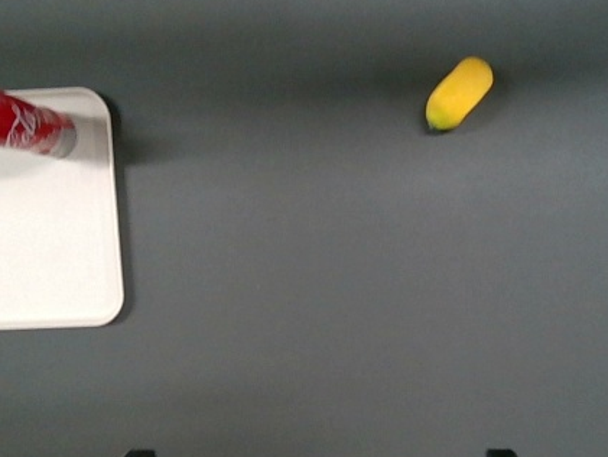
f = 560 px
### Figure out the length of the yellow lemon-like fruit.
approximately 0.086 m

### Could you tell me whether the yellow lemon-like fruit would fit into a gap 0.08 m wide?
yes

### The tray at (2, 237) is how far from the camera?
approximately 0.637 m

